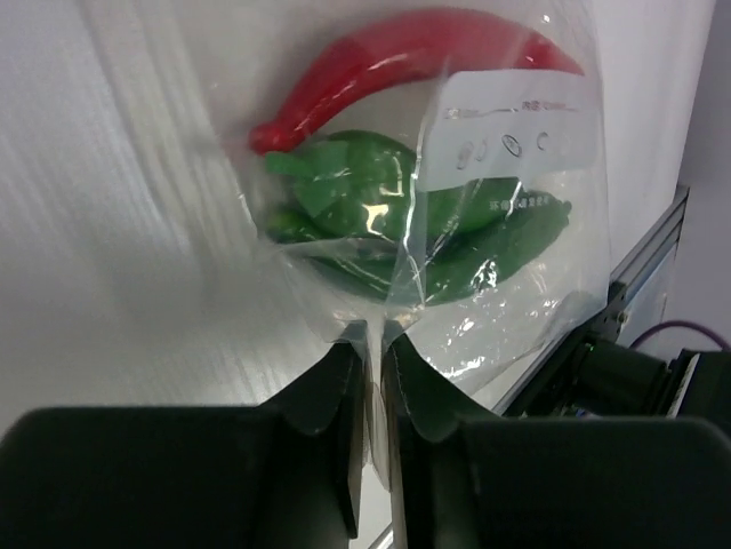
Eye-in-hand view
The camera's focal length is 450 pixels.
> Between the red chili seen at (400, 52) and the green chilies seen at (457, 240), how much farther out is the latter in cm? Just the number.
3.2
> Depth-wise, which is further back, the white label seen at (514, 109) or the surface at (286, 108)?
white label seen at (514, 109)
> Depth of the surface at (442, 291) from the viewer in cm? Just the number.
17.0
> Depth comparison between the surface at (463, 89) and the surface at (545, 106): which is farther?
surface at (545, 106)
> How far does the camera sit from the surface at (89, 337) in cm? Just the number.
11.0
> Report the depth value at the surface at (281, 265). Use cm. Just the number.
14.5
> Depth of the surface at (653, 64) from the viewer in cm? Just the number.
33.5
